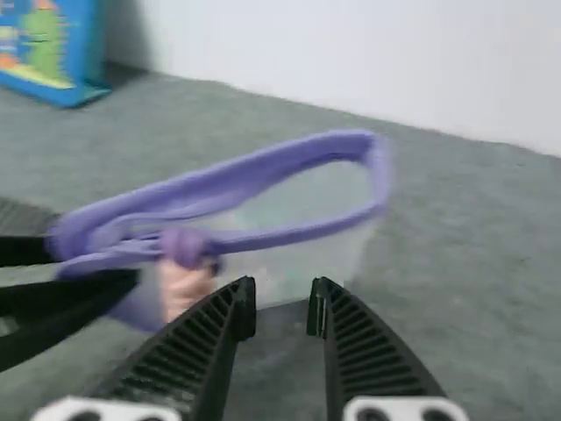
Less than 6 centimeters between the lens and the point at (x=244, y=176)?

no

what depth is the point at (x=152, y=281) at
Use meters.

~0.165 meters

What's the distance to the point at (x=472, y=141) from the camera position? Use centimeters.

~51.1 centimeters

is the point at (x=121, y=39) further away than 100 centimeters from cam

no

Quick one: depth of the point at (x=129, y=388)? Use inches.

~3.0 inches

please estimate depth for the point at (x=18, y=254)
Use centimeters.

~14.1 centimeters

